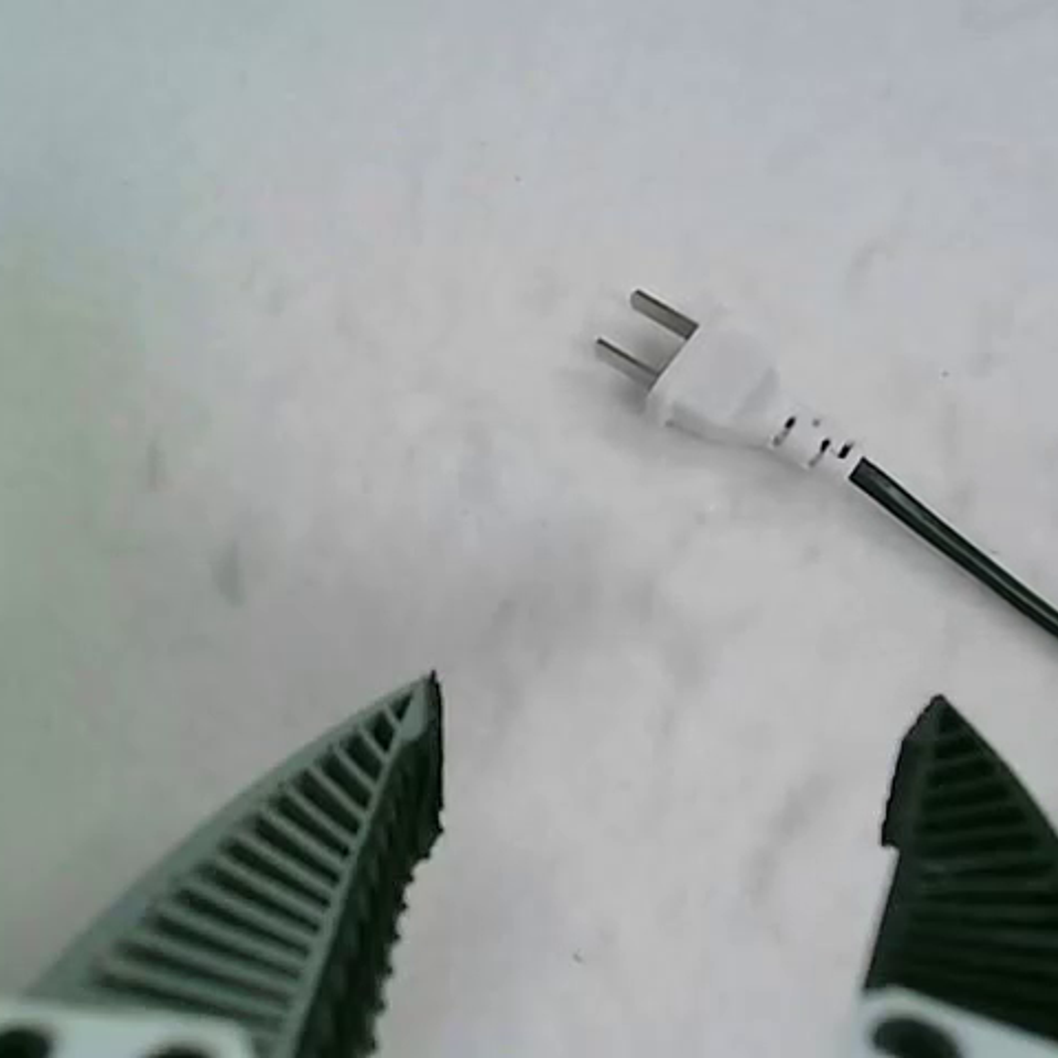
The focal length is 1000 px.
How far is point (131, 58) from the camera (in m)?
0.191
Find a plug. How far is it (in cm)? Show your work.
Location: (715, 386)
Edges: (604, 338), (854, 442)
Span in the image = √((854 - 604)² + (442 - 338)²) = 271 px
Actual span ≈ 4.6 cm
Distance = focal length × actual span / span in the image = 1000 × 4.6 / 271 = 17.0 cm
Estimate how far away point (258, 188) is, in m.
0.184
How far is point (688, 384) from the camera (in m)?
0.164
